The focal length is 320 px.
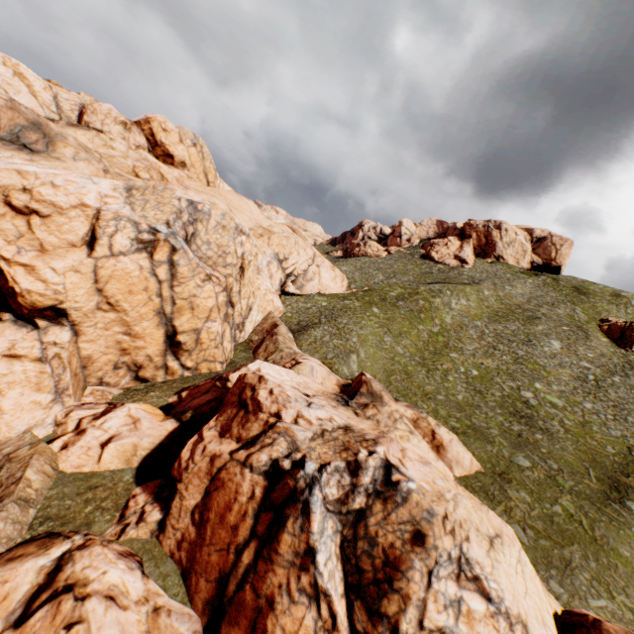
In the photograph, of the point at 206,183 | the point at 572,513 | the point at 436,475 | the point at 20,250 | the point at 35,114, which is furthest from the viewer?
the point at 206,183

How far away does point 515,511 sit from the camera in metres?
20.0

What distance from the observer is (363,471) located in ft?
43.7

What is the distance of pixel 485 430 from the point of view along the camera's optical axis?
28.6 meters

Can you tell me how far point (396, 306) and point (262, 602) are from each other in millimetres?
40471

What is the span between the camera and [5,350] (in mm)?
18547

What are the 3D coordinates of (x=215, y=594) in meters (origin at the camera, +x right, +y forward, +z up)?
(-3.76, 11.75, -10.30)

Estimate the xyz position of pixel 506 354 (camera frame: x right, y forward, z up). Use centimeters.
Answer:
(2611, 4362, -511)

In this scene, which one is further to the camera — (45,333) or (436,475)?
(45,333)

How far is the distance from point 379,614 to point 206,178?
53565 millimetres

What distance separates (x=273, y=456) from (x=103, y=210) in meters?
19.3

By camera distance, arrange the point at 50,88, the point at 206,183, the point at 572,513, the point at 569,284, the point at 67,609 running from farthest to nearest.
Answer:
1. the point at 569,284
2. the point at 206,183
3. the point at 50,88
4. the point at 572,513
5. the point at 67,609

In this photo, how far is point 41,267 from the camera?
1897 cm

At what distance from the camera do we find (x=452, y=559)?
1091 centimetres

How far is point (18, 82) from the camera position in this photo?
34219 millimetres

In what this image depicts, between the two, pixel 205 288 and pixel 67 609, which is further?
pixel 205 288

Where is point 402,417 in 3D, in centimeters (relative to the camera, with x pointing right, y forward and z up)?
(670, 2478, -786)

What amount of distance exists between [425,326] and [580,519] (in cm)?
2764

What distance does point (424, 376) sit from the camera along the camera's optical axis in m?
35.8

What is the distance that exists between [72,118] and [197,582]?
162 ft

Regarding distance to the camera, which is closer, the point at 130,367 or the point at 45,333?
the point at 45,333

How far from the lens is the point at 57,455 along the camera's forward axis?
17.0 meters

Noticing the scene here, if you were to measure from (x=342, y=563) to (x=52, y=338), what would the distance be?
20.7 metres
